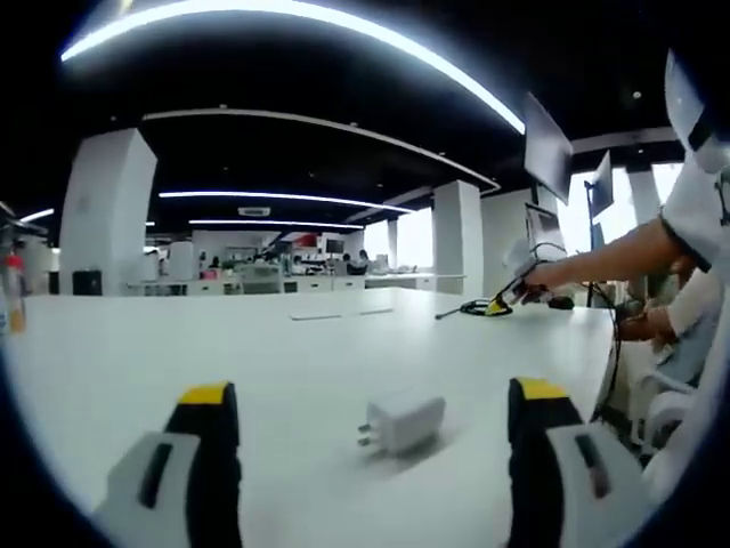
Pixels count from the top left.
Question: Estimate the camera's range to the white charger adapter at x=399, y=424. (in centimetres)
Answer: Roughly 13 centimetres

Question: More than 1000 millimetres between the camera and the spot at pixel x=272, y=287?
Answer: Yes

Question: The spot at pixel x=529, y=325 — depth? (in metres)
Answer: Roughly 0.43 metres

